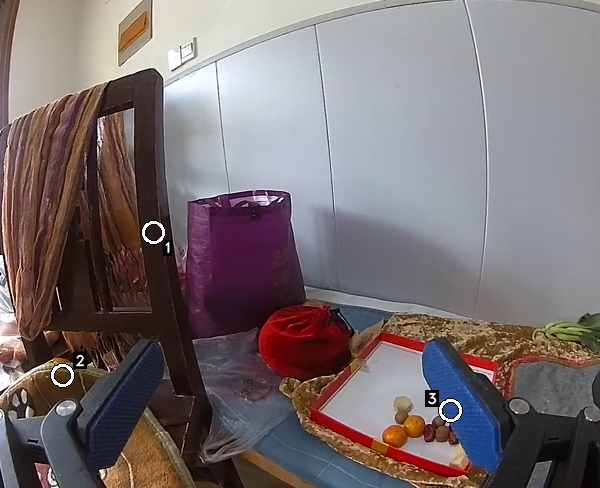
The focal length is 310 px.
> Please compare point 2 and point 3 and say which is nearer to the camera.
point 3
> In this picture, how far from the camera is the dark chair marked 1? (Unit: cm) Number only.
37.9
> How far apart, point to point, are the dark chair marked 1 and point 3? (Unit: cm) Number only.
39.2
